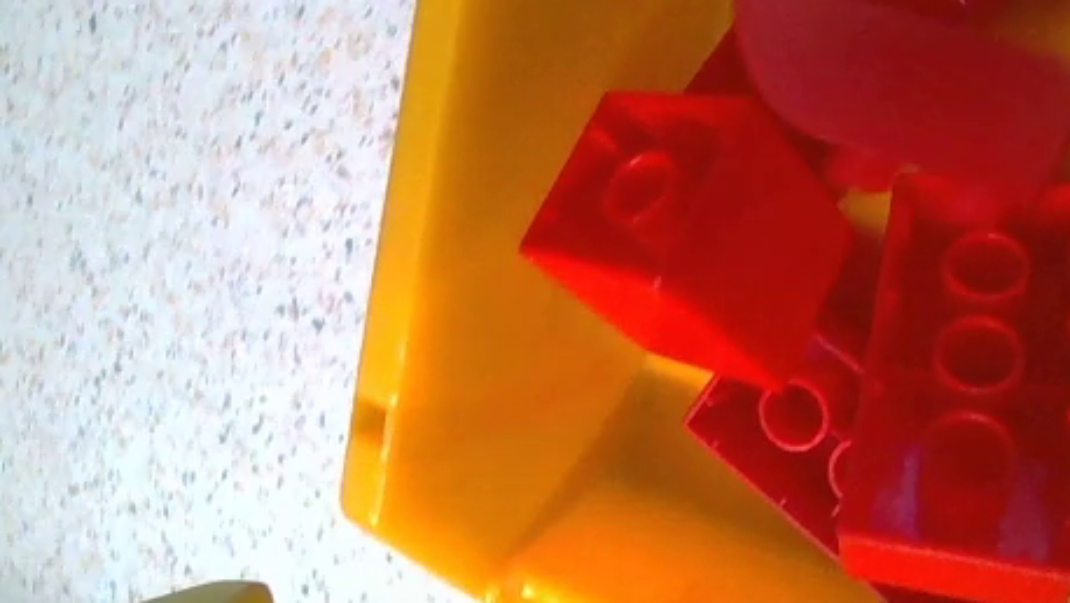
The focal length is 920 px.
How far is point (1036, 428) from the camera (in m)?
0.117
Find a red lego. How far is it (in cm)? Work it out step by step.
Pixel: (970, 452)
Opposite edges: (960, 596), (981, 225)
Size in the image = √((981 − 960)² + (596 − 225)²) = 372 px
Physical size ≈ 5.0 cm
Depth = focal length × physical size ÷ size in the image = 920 × 5.0 ÷ 372 = 12.4 cm
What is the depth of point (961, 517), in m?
0.115
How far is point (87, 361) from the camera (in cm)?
30.3
